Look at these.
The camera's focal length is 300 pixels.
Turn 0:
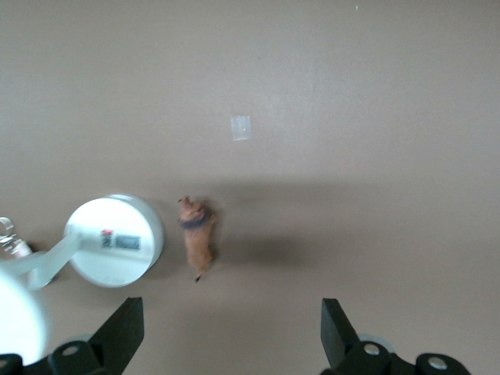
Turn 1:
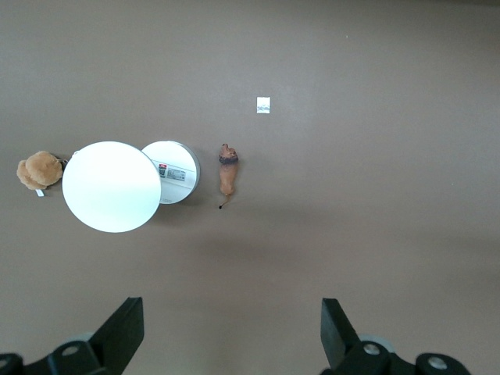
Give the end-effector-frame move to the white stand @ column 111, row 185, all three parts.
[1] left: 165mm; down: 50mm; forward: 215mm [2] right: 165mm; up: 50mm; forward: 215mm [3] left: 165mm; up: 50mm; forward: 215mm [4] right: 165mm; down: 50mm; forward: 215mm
[3] left: 165mm; up: 50mm; forward: 215mm
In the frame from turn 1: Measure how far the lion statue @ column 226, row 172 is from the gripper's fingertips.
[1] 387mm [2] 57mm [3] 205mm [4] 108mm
[1] 387mm
